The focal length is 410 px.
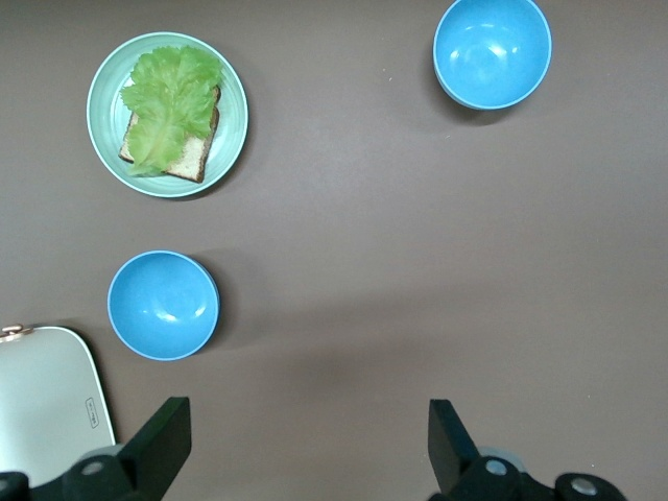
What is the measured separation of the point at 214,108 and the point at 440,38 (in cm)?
28.2

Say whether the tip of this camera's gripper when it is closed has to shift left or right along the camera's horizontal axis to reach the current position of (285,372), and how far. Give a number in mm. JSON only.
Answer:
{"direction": "left", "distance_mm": 59}

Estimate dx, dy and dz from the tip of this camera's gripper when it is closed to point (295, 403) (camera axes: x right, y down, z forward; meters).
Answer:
(-0.045, 0.138, 0.380)

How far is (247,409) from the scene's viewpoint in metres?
0.546

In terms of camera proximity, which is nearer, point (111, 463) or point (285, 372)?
point (111, 463)

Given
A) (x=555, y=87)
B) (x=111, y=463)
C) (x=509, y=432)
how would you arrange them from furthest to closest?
(x=509, y=432) → (x=555, y=87) → (x=111, y=463)

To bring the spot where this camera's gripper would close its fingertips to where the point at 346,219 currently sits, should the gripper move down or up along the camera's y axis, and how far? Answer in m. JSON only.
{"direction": "up", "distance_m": 0.108}

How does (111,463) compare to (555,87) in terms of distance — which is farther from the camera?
(555,87)

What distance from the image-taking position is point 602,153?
51.1cm

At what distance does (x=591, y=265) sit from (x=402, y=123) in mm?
307

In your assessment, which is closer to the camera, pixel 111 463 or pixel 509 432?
pixel 111 463

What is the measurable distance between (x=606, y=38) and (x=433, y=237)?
32.6cm

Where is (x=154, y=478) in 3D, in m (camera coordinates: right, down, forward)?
(-0.055, 0.068, 0.121)

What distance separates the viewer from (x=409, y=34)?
50.2 centimetres

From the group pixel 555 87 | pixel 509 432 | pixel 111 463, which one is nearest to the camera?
pixel 111 463

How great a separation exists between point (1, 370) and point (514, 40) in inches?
26.55

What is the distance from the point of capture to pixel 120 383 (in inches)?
21.45

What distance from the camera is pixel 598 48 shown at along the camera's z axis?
0.500 m

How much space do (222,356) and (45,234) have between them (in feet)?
0.931

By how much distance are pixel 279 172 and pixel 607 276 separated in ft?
1.471

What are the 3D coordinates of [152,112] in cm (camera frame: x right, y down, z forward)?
(-21.8, -16.9, 47.6)

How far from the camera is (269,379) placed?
54.2cm

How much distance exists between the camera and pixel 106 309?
0.537 metres

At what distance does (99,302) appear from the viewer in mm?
536

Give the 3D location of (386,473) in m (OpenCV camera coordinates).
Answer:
(0.068, 0.299, 0.551)

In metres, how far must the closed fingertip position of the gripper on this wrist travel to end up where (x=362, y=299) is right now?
0.369

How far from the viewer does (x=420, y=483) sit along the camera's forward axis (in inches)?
21.72
